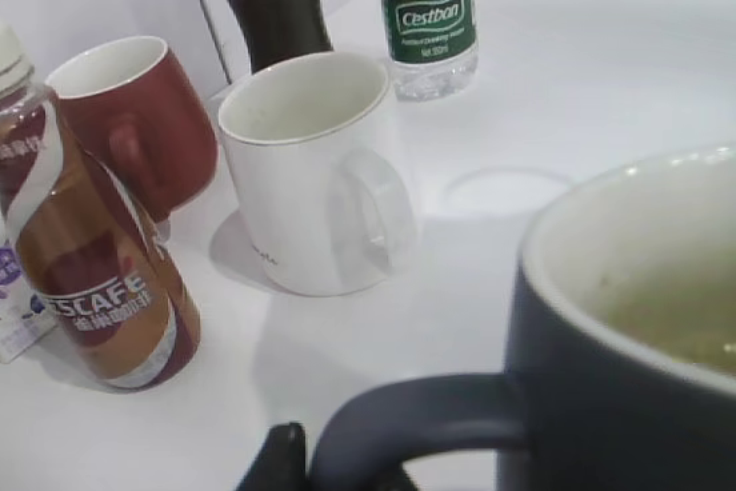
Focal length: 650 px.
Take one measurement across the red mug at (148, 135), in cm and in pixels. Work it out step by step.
True size ≈ 11.3 cm
Edge pixels: (98, 47), (186, 203)
Size in the image = √((186 - 98)² + (203 - 47)²) = 179 px
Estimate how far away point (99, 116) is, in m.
0.36
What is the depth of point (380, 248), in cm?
30.1
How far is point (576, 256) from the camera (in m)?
0.11
